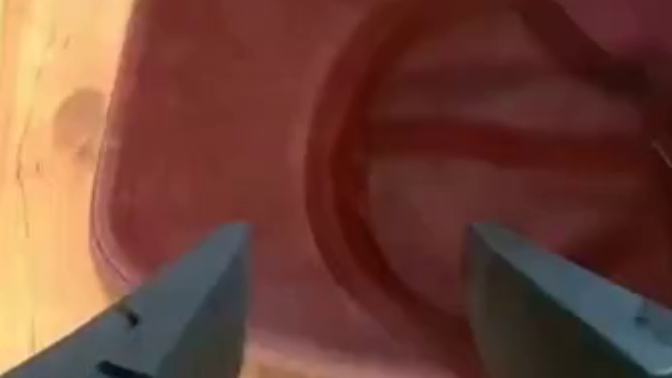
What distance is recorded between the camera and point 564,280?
0.084 metres

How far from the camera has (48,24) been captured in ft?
0.797

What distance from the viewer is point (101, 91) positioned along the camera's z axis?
0.782ft

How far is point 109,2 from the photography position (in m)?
0.256

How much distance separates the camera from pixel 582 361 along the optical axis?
7.3 cm

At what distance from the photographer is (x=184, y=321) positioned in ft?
0.226

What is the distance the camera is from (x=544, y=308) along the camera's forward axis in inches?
3.18

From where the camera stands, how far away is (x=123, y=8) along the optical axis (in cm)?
25.6

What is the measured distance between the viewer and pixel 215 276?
81mm
